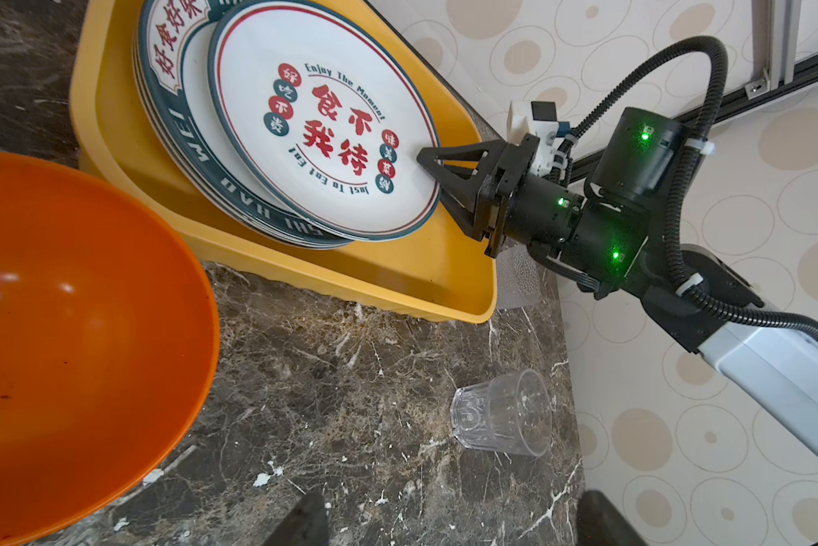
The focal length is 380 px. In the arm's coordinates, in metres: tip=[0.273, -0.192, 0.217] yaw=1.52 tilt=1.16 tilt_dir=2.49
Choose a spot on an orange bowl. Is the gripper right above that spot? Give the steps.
Orange bowl: pixel (65, 313)
Spot straight below the gripper: (146, 492)
Offset right in the image ≈ -0.062 m
Offset up in the image ≈ 0.069 m
Image right, in the arm's axes = (cos(yaw), sin(yaw)) = (cos(1.52), sin(1.52)) = (0.051, 0.999)
Image up, in the arm's axes = (-sin(yaw), cos(yaw)) = (-0.999, 0.051)
Move = offset right × image right + offset up × image up = -0.062 × (0.051, 0.999) + 0.069 × (-0.999, 0.051) = (-0.072, -0.058) m
New position = tip + move = (0.273, -0.192) + (-0.072, -0.058) = (0.201, -0.250) m
Length of the move = √((-0.072)² + (-0.058)²) = 0.092 m
Lined up (within 0.02 m)? 0.092 ≥ 0.02, so no
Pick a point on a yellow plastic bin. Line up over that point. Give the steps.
Yellow plastic bin: pixel (424, 275)
Spot straight below the gripper: (146, 492)
Offset right in the image ≈ 0.214 m
Offset up in the image ≈ 0.202 m
Image right, in the arm's axes = (cos(yaw), sin(yaw)) = (cos(1.52), sin(1.52)) = (0.051, 0.999)
Image up, in the arm's axes = (-sin(yaw), cos(yaw)) = (-0.999, 0.051)
Move = offset right × image right + offset up × image up = 0.214 × (0.051, 0.999) + 0.202 × (-0.999, 0.051) = (-0.191, 0.224) m
New position = tip + move = (0.273, -0.192) + (-0.191, 0.224) = (0.082, 0.032) m
Length of the move = √((-0.191)² + 0.224²) = 0.294 m
Lined up to begin with (within 0.02 m)? 0.294 ≥ 0.02, so no
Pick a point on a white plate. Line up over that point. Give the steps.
White plate: pixel (318, 102)
Spot straight below the gripper: (146, 492)
Offset right in the image ≈ 0.036 m
Offset up in the image ≈ 0.271 m
Image right, in the arm's axes = (cos(yaw), sin(yaw)) = (cos(1.52), sin(1.52)) = (0.051, 0.999)
Image up, in the arm's axes = (-sin(yaw), cos(yaw)) = (-0.999, 0.051)
Move = offset right × image right + offset up × image up = 0.036 × (0.051, 0.999) + 0.271 × (-0.999, 0.051) = (-0.269, 0.050) m
New position = tip + move = (0.273, -0.192) + (-0.269, 0.050) = (0.004, -0.142) m
Length of the move = √((-0.269)² + 0.050²) = 0.274 m
Lined up to begin with (within 0.02 m)? 0.274 ≥ 0.02, so no
